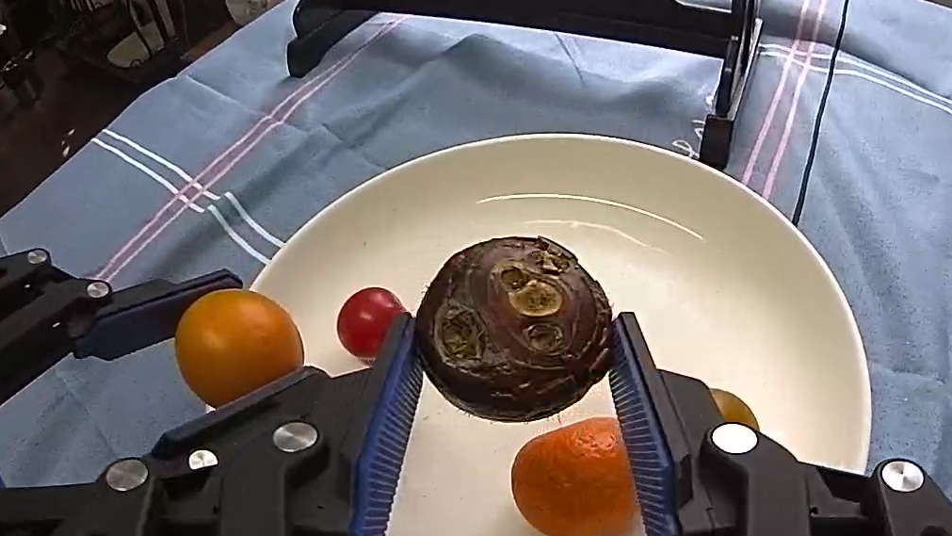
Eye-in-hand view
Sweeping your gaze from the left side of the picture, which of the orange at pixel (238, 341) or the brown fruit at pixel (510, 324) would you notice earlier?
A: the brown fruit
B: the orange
B

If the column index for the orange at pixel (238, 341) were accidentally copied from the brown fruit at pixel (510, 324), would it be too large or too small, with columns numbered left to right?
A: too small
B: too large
B

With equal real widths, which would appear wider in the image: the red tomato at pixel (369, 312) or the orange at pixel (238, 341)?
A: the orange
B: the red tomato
A

